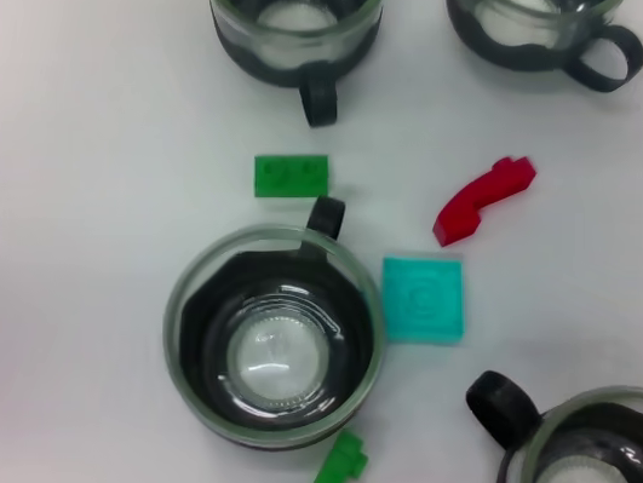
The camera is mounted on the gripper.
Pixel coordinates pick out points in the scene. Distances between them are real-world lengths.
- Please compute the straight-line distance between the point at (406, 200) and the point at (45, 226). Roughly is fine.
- approximately 152 millimetres
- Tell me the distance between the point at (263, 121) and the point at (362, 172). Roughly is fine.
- approximately 51 millimetres
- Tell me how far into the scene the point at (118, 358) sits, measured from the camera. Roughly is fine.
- approximately 288 millimetres
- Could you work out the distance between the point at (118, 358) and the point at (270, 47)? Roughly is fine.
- approximately 140 millimetres
